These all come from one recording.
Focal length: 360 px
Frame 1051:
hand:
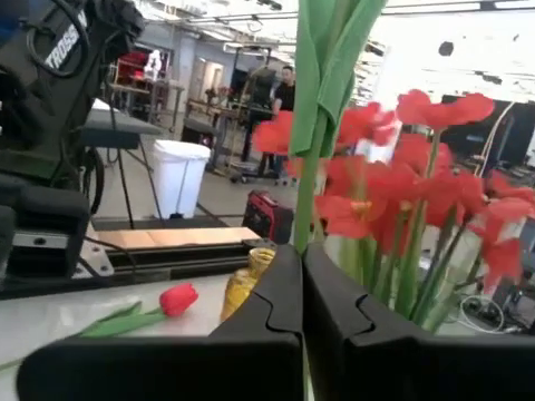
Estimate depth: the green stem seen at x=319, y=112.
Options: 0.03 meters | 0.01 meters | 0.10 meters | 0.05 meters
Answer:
0.10 meters
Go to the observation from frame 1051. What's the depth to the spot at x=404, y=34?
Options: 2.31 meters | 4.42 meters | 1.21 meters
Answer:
4.42 meters
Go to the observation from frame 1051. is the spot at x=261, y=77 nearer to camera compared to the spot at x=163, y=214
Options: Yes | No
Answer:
No
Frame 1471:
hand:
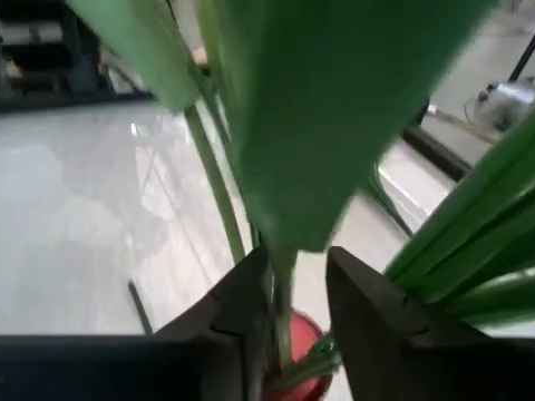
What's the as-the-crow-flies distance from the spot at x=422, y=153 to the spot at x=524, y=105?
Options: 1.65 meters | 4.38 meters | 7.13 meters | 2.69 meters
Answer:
2.69 meters
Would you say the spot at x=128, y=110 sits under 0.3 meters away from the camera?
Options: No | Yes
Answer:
No
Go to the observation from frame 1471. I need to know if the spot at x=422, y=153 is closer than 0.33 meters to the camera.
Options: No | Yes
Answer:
No
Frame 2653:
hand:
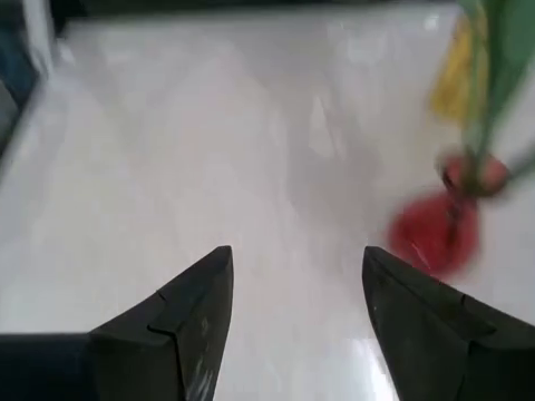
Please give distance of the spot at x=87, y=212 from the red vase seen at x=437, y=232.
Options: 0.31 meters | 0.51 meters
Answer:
0.31 meters
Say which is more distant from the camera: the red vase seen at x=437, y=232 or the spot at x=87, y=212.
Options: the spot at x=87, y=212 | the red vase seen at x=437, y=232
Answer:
the spot at x=87, y=212
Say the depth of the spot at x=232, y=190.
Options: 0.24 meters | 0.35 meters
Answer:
0.35 meters
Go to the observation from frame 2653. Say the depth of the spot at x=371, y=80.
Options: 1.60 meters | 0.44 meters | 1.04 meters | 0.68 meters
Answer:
0.44 meters
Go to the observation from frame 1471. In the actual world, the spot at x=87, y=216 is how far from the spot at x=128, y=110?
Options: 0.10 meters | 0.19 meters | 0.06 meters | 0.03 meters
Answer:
0.19 meters
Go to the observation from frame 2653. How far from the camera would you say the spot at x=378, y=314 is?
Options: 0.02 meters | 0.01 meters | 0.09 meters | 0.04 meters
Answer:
0.09 meters
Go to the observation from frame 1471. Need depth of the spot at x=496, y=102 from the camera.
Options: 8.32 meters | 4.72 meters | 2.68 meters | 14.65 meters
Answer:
2.68 meters
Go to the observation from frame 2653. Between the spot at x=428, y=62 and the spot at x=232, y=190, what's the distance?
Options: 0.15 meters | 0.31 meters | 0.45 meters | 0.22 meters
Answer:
0.31 meters
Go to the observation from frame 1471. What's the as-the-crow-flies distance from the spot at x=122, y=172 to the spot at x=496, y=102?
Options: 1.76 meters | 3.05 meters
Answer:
3.05 meters
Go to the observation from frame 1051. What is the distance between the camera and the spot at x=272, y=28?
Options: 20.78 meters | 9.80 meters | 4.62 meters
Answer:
4.62 meters
